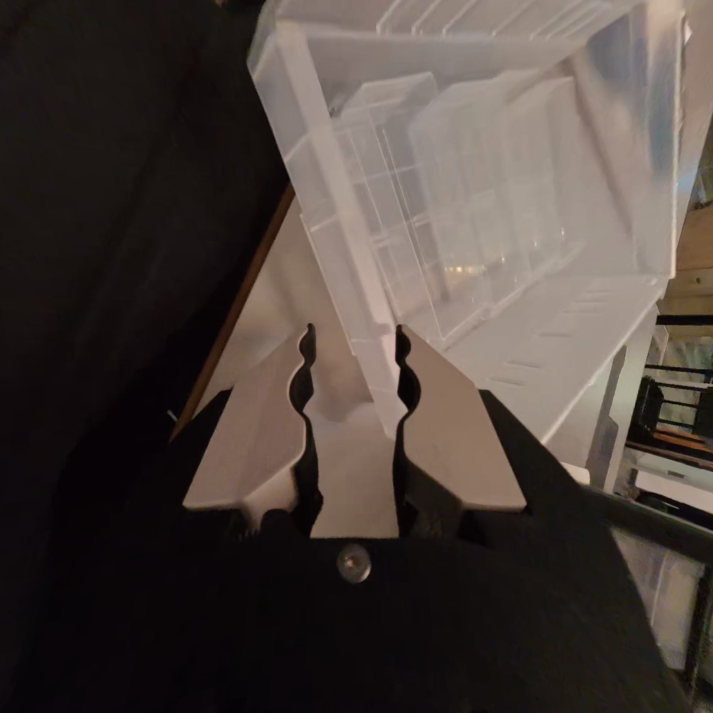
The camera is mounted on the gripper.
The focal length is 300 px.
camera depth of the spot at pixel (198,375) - 16 cm
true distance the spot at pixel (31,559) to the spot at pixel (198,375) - 10 cm
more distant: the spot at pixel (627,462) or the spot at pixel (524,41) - the spot at pixel (627,462)
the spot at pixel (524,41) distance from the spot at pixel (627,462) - 400 cm
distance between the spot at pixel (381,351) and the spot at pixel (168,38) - 18 cm
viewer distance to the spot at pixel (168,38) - 14 cm
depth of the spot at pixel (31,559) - 12 cm
